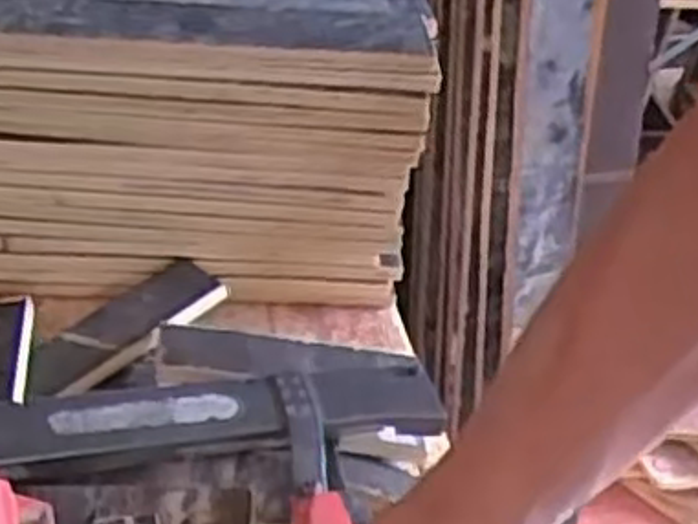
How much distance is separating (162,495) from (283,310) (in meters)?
0.26

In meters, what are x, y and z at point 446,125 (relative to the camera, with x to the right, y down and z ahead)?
(0.092, -0.129, 1.085)

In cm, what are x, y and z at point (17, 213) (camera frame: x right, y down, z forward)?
(-22.9, -3.3, 79.8)

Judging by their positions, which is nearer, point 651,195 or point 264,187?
point 651,195

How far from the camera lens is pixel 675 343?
373mm

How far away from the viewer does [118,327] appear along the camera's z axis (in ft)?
2.55

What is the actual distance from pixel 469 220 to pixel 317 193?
0.890 ft

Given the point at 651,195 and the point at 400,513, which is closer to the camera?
the point at 651,195

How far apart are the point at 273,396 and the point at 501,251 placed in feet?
1.31

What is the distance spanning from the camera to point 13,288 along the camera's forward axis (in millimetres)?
831

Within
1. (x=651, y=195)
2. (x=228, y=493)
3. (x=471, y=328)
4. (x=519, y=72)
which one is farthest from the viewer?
(x=471, y=328)

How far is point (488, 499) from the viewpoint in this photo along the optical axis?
0.39m

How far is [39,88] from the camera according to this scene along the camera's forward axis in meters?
0.74

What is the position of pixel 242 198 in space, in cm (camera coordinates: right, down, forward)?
(-7.5, -4.5, 81.5)

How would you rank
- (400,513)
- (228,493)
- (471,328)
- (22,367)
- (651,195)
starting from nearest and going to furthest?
(651,195) < (400,513) < (228,493) < (22,367) < (471,328)

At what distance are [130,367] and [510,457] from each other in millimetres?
437

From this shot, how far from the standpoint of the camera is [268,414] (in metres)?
0.68

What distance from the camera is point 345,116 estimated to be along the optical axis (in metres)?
0.78

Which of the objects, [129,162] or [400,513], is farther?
[129,162]

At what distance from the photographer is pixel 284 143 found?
0.79m

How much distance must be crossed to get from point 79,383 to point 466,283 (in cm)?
43.4

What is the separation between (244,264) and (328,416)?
7.39 inches

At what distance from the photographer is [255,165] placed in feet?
2.62
